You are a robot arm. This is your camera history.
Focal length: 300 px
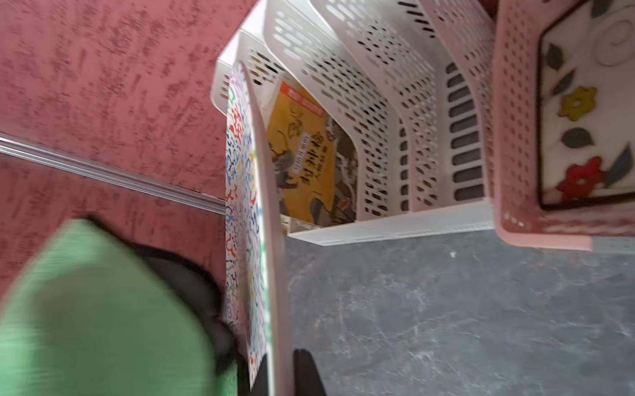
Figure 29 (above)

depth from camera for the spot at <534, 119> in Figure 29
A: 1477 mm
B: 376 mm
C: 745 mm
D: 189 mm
B
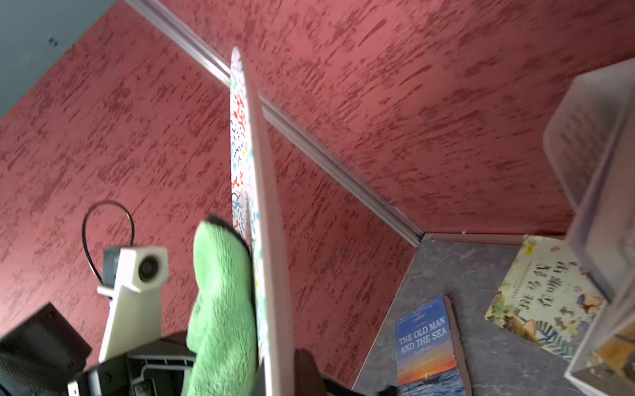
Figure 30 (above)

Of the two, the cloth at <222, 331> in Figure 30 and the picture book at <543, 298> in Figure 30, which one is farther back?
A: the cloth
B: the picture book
B
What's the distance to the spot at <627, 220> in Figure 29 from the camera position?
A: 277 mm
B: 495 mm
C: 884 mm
A
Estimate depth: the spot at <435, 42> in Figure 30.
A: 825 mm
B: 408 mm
B
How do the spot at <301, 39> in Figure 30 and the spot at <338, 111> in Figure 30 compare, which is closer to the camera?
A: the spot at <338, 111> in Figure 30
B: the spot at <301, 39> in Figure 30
B
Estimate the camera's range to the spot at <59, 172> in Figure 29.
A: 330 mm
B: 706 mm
B
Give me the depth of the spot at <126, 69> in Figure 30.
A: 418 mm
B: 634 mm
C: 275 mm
B
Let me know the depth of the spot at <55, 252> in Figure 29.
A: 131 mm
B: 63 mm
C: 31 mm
A
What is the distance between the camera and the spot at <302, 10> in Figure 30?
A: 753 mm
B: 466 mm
B
